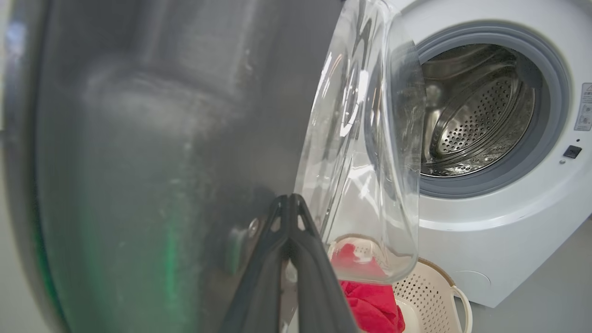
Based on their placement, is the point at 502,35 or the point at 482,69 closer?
the point at 502,35

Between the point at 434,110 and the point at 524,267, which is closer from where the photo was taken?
the point at 524,267

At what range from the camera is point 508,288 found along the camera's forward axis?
50.5 centimetres

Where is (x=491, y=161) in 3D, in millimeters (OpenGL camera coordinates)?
(397, -3, -450)

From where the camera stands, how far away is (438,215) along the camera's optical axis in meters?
0.502

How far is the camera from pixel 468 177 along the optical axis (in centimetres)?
46.9

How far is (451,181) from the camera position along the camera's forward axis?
1.572ft

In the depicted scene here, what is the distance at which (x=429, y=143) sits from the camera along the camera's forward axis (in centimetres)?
72.4

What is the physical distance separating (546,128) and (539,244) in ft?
0.807

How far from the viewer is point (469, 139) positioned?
66.8 cm

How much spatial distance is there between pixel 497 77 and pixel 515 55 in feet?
0.918

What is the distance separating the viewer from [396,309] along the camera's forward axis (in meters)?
0.431

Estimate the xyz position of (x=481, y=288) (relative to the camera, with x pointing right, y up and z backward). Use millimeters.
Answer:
(449, -309, -530)

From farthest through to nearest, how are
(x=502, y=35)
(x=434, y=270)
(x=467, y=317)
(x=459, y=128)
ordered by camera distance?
1. (x=459, y=128)
2. (x=434, y=270)
3. (x=467, y=317)
4. (x=502, y=35)

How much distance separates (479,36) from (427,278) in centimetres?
50.1

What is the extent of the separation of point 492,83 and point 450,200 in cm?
37.1

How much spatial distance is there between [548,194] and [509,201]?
6.2 cm

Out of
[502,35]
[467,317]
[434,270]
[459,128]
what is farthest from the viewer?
[459,128]

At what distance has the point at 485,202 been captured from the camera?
0.456 m

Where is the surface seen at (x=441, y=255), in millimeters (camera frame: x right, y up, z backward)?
(342, -222, -524)

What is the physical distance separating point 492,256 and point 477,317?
189 millimetres

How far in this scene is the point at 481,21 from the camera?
1.090ft
